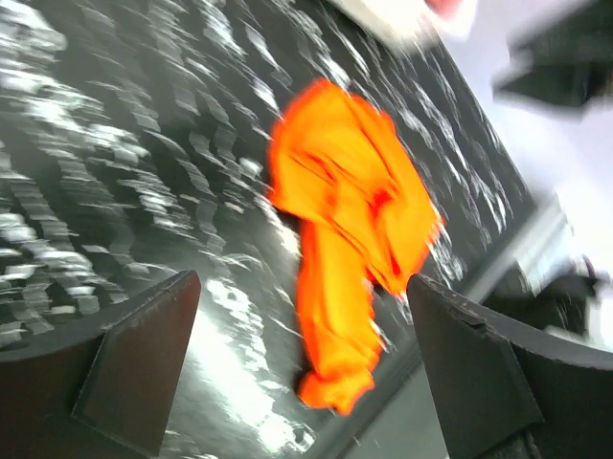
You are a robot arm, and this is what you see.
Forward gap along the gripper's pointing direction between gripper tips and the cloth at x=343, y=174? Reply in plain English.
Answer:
The approach depth from the fingertips to the cloth at x=343, y=174 is about 0.261 meters.
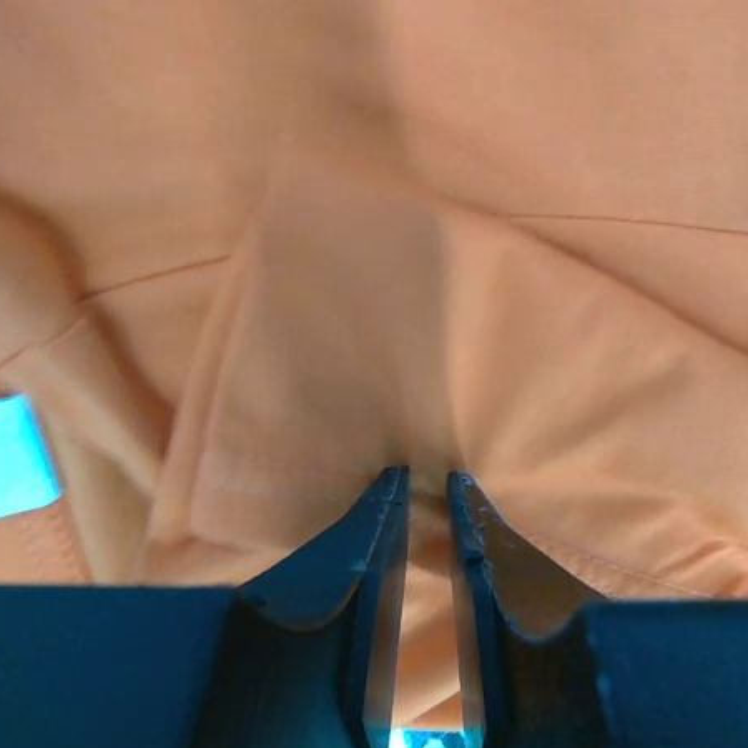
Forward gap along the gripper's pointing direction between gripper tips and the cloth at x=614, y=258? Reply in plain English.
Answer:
The approach depth from the fingertips to the cloth at x=614, y=258 is about 0.029 meters.
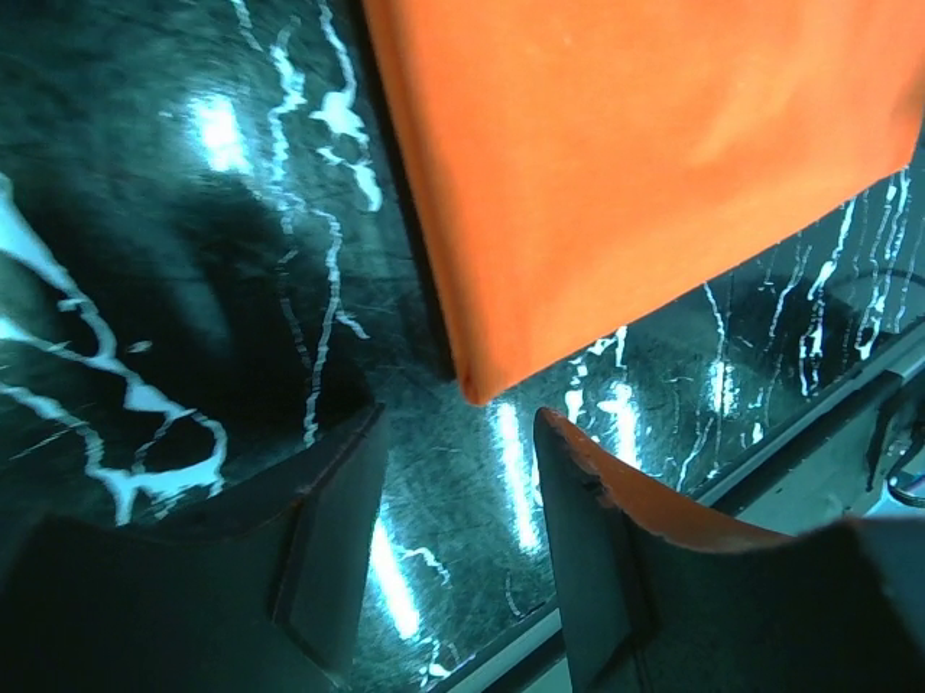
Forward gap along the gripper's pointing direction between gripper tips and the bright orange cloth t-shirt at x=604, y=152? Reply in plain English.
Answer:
The approach depth from the fingertips to the bright orange cloth t-shirt at x=604, y=152 is about 0.053 meters.
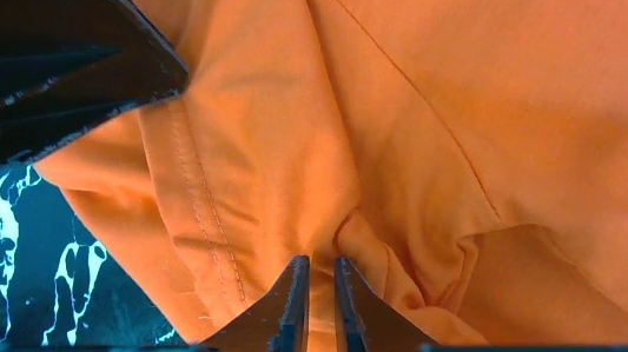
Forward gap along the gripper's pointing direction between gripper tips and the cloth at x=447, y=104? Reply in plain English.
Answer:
The approach depth from the fingertips to the cloth at x=447, y=104 is about 0.042 meters.
